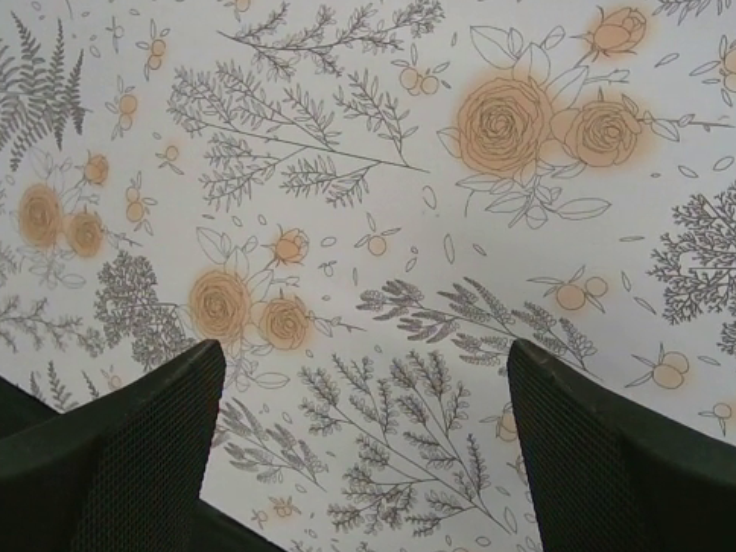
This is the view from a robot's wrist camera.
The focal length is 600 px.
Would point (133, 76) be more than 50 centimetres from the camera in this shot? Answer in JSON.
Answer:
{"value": false}
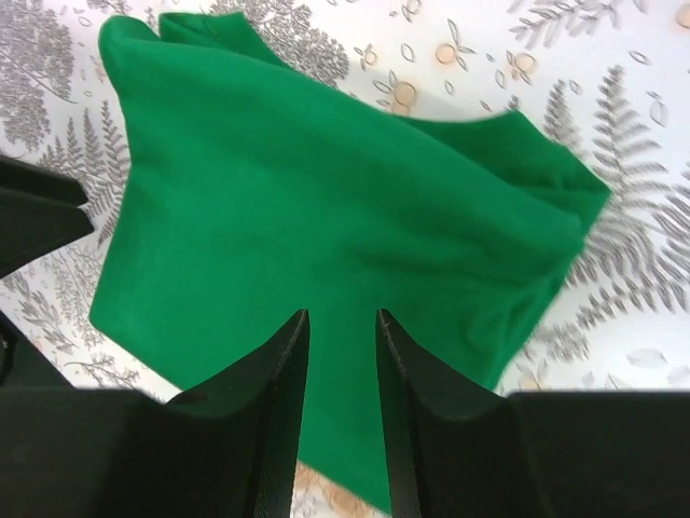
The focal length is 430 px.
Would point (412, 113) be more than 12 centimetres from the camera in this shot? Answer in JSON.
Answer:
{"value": true}
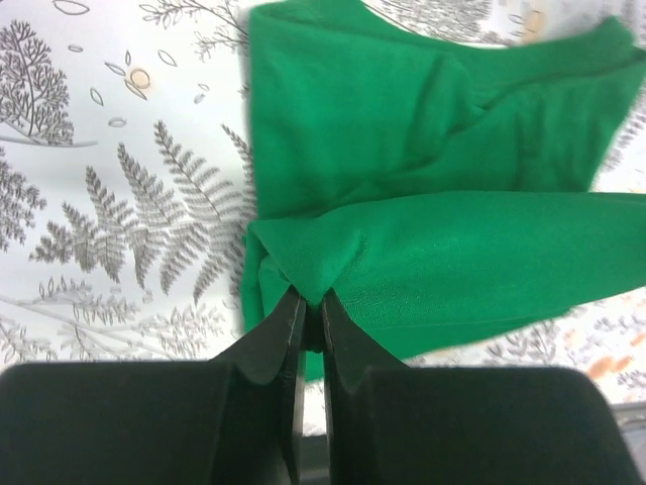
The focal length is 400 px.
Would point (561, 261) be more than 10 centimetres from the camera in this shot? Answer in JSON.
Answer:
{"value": true}
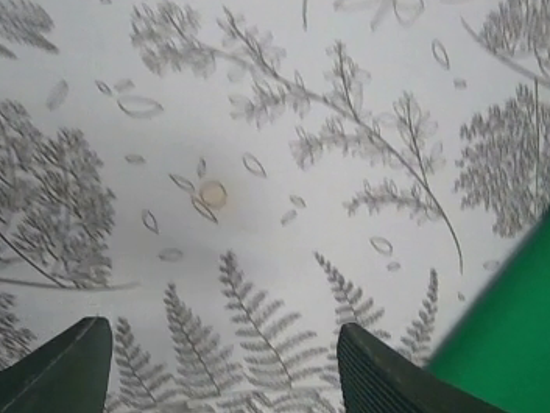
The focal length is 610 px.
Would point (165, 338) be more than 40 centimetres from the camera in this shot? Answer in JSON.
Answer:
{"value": false}
